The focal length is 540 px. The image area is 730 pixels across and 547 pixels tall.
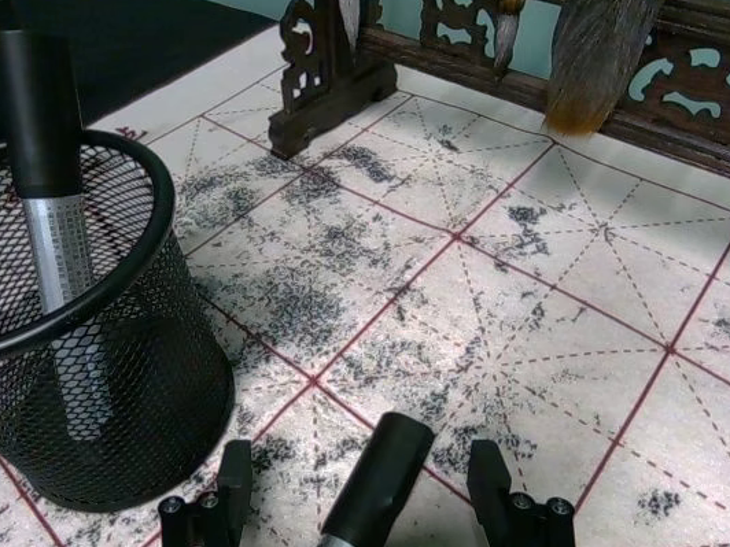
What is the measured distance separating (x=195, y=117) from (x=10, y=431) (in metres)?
0.258

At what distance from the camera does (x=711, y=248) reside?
25.2 centimetres

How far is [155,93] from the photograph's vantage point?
0.373 metres

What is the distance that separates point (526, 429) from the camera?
0.195 meters

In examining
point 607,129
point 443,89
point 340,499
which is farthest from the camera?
point 443,89

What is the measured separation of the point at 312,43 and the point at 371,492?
23.2 centimetres

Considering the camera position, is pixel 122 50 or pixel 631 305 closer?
pixel 631 305

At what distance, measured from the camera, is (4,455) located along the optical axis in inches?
5.96

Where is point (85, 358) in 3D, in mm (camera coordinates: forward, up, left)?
(129, -21, 69)

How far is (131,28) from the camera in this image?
17.83 inches

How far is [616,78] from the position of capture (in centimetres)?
19.4

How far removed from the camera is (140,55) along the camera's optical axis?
41.5 centimetres

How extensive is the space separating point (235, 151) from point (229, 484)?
0.225m

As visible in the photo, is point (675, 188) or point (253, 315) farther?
point (675, 188)

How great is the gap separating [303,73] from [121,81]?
173 millimetres

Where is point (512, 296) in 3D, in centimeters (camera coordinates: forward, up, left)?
(23.6, -1.0, -6.3)

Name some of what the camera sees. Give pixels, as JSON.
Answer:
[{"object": "water-based marker", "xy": [373, 485]}]

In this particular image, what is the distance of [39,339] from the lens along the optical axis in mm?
113
